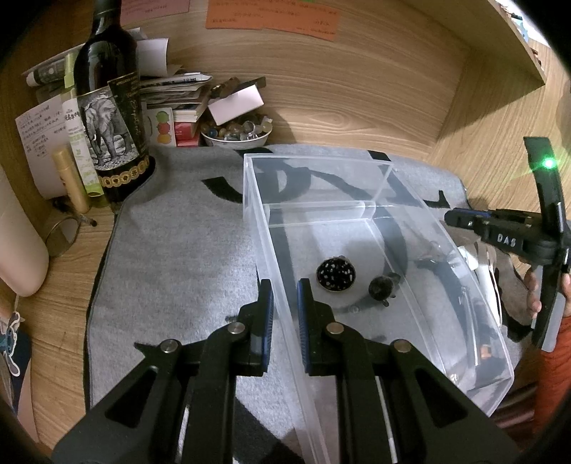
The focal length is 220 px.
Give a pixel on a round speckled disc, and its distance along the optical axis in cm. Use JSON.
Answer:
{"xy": [335, 274], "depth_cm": 17.9}

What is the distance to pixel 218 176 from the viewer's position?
0.26m

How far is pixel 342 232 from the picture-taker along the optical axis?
0.24 m

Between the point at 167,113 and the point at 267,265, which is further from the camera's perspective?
the point at 167,113

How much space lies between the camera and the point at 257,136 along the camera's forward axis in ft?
0.93

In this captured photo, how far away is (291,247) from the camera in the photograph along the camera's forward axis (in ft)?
0.69

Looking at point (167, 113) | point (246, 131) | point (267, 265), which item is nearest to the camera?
point (267, 265)

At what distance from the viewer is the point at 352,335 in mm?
72

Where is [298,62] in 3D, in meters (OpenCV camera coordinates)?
(0.023, -0.273, 0.279)

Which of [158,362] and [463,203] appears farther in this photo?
[463,203]

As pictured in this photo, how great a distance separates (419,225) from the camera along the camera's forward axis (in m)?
0.18

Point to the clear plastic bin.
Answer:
(375,257)

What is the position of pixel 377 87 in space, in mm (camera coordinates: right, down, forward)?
(175, -268, 322)

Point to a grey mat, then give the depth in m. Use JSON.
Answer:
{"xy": [171, 257], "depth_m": 0.183}

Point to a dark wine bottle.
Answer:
(107, 118)

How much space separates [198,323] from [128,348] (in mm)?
66

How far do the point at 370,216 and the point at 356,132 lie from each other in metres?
0.23

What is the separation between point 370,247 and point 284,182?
11.7 centimetres

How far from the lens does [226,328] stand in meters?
0.08

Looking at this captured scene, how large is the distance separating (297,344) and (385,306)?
12.5cm

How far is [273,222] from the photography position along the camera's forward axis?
0.23m
